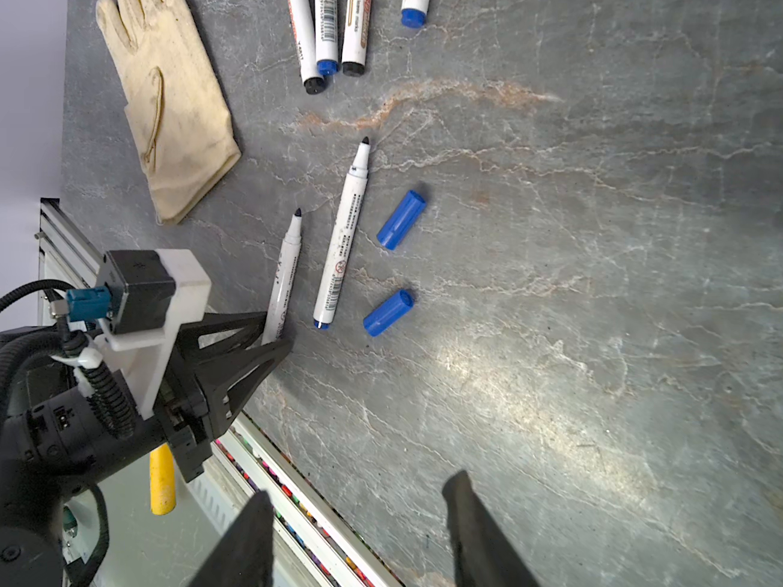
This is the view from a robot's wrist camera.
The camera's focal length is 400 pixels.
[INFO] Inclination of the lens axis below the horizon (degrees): 57°
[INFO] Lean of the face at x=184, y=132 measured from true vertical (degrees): 89°
